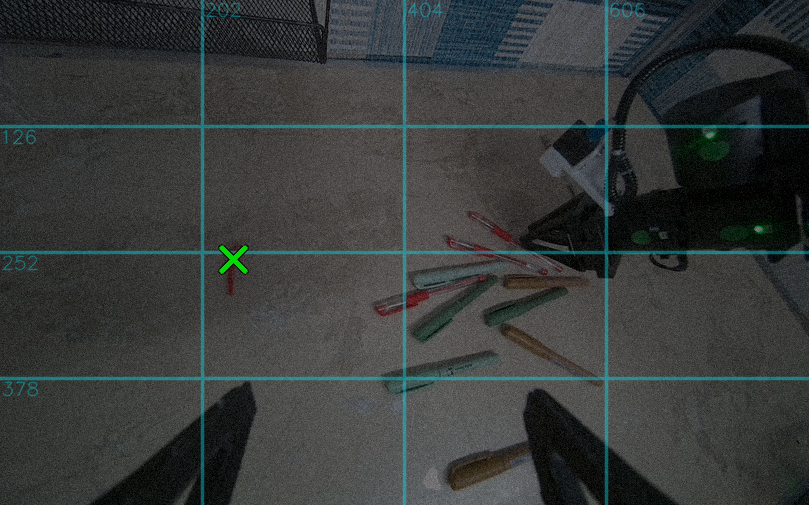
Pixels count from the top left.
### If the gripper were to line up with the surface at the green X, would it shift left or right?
Left.

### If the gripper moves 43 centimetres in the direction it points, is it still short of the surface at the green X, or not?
No.

